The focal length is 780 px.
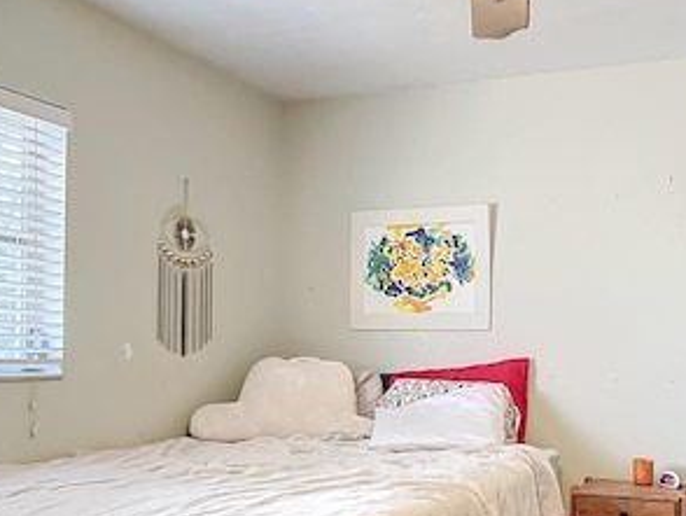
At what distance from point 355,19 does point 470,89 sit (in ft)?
2.78

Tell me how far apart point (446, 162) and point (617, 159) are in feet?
2.69

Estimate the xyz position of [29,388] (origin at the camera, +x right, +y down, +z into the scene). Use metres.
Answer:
(-1.05, 0.46, 2.91)

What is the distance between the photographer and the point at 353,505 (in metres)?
1.96

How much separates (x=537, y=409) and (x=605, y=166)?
1.13m

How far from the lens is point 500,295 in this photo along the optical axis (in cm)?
357

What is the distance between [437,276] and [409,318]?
0.25m

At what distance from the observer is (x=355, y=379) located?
12.5 feet

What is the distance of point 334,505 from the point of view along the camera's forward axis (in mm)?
1975

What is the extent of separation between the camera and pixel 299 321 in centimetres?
410

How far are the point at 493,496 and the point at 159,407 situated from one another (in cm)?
160

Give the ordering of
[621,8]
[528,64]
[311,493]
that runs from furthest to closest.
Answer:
[528,64], [621,8], [311,493]

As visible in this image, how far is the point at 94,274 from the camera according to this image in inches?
125

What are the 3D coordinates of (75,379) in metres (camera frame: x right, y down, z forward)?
(-0.95, 0.46, 3.08)

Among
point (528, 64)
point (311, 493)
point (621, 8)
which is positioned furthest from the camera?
point (528, 64)

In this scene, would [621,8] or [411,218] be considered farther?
[411,218]

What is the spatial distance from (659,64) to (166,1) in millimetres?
2001

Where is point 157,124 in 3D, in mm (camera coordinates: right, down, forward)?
(-734, -533, 3525)

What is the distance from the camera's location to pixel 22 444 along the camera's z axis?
286 centimetres

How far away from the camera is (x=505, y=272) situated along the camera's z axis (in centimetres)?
358

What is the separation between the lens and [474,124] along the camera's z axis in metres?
3.75

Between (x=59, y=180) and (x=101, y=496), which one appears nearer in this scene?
(x=101, y=496)

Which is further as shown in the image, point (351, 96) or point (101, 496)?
point (351, 96)
